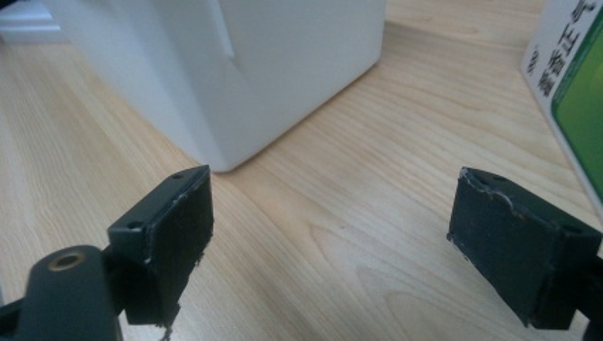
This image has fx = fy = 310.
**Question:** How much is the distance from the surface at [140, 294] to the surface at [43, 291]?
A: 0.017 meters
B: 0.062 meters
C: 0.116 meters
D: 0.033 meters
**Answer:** A

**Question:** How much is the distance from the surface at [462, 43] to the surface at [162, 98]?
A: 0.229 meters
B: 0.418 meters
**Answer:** A

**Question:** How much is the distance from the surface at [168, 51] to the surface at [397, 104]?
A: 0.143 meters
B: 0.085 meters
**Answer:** A

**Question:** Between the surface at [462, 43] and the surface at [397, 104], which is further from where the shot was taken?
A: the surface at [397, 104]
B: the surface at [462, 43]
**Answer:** B

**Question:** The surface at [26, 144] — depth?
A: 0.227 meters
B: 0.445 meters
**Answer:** A

